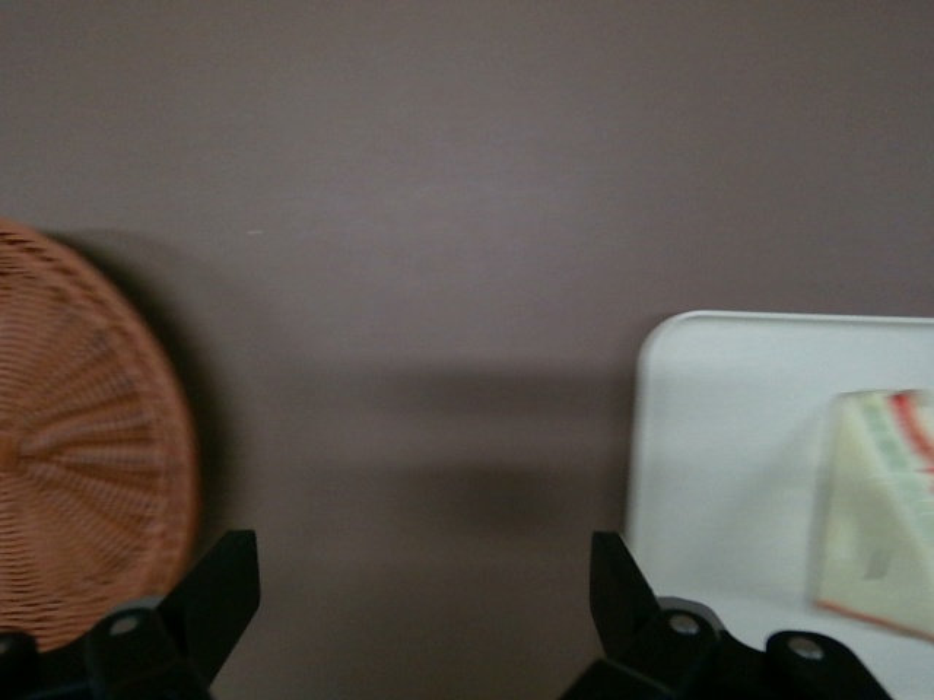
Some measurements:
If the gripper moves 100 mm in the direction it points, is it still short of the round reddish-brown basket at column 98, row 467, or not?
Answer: yes
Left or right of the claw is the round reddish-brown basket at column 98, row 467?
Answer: Looks like left.
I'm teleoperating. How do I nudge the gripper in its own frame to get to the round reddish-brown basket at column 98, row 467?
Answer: It's 223 mm to the left, 49 mm down and 189 mm forward.
